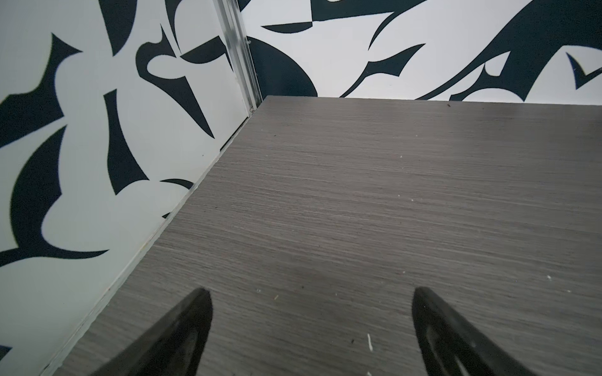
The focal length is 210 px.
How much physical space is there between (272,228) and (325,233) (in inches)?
2.39

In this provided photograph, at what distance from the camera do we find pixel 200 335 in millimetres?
92

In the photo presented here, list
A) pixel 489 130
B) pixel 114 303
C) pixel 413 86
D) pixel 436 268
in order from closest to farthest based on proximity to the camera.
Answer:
pixel 436 268, pixel 114 303, pixel 489 130, pixel 413 86

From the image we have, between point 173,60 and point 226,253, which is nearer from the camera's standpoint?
point 226,253

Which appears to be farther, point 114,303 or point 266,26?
point 266,26

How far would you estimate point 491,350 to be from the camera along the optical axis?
0.062 m

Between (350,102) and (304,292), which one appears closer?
(304,292)

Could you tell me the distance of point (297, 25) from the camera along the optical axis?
0.392 m

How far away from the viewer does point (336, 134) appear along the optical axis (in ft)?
1.146

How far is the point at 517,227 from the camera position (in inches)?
8.09

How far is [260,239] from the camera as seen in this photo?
0.784 feet

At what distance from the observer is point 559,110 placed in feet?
1.027

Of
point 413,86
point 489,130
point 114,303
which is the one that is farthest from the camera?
point 413,86

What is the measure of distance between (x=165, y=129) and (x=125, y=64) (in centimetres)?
8.7

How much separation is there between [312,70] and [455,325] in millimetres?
461

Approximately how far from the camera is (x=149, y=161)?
1.030 ft

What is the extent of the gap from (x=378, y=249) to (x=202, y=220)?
20.7 cm

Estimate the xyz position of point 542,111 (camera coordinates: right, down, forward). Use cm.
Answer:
(38.4, -11.3, 31.6)

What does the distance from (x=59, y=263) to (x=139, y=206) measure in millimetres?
92

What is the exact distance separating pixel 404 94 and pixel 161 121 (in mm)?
436

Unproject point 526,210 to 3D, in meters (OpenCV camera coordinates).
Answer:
(0.239, 0.022, 0.216)

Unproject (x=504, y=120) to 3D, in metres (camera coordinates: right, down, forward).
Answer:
(0.317, -0.098, 0.314)

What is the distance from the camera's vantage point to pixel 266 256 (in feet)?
0.739
